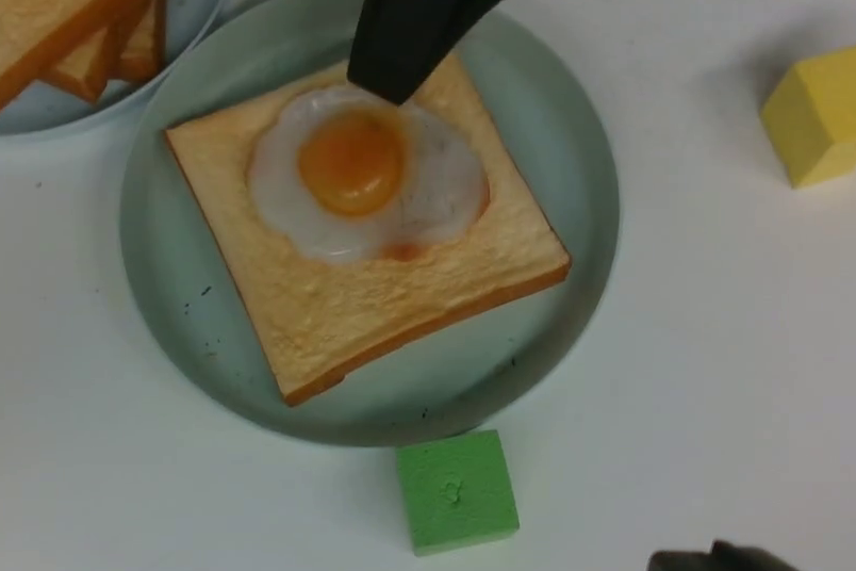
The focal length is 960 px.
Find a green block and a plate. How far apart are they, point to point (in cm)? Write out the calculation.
Green block: pixel (454, 473), depth ≈ 31.0 cm
Plate: pixel (440, 385), depth ≈ 35.1 cm
Gap across the image ≈ 2.8 cm
Depth gap = 35.1 - 31.0 = 4.1 cm
Straight-line distance = √(gap across the image² + depth gap²) = √(2.8² + 4.1²) = 5.0 cm
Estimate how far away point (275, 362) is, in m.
0.339
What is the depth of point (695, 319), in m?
0.354
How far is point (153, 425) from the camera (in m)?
0.358
